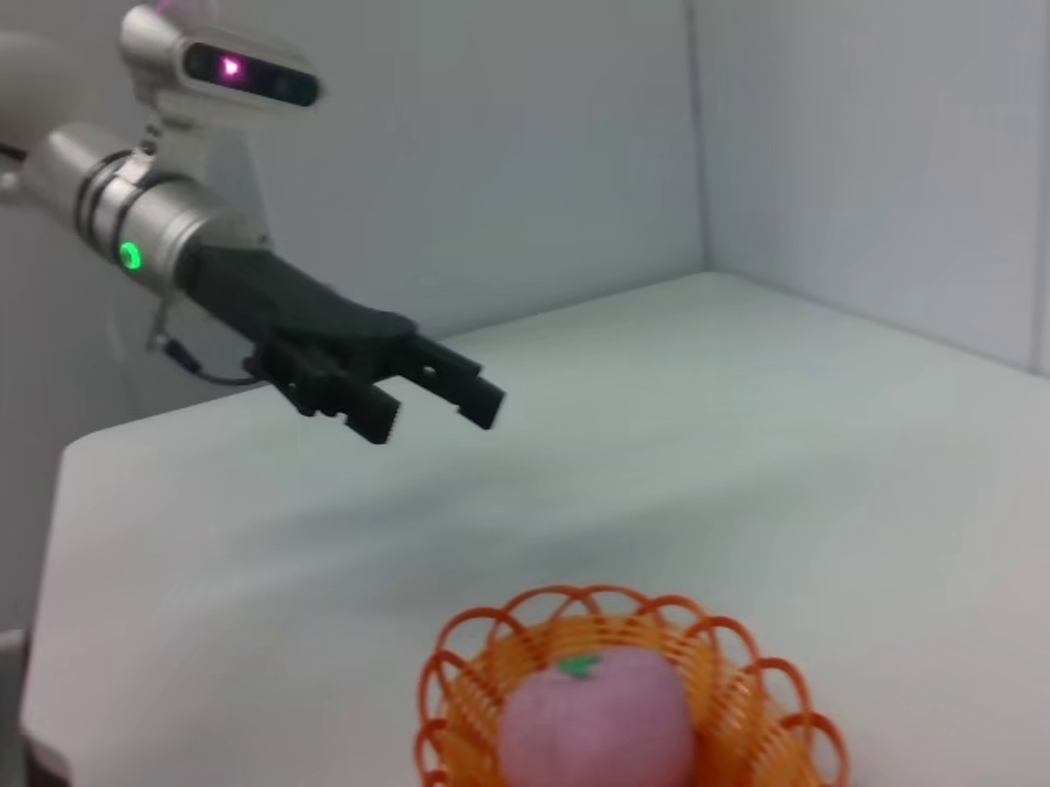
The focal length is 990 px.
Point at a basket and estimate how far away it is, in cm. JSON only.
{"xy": [739, 691], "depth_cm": 35.6}
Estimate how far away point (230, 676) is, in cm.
45.7
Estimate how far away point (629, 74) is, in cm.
88.5
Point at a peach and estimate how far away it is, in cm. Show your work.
Pixel: (594, 718)
Edge pixels: (502, 717), (688, 717)
Apparent size = 688 - 502 = 186 px
Actual size ~ 6.1 cm
Depth = focal length * actual size / apparent size = 990 * 6.1 / 186 = 32.5 cm
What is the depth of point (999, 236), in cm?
62.1
